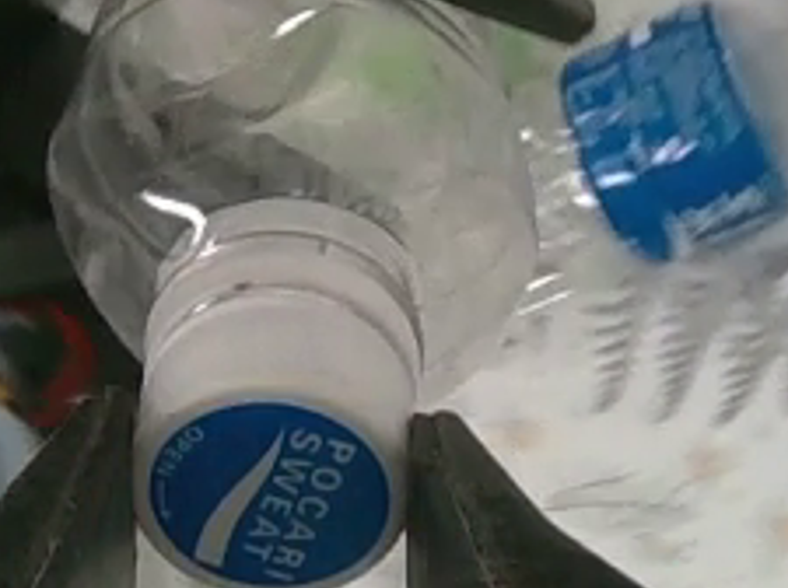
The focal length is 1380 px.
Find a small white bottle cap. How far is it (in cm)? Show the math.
Pixel: (281, 330)
Endpoints: (145, 385), (409, 411)
Size in the image = sqrt((409 - 145)**2 + (411 - 385)**2) = 265 px
Real size ~ 2.7 cm
Distance from the camera = focal length * real size / size in the image = 1380 * 2.7 / 265 = 14.1 cm
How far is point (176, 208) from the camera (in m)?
0.175
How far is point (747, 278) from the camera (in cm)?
40.4
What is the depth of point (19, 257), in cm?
21.4
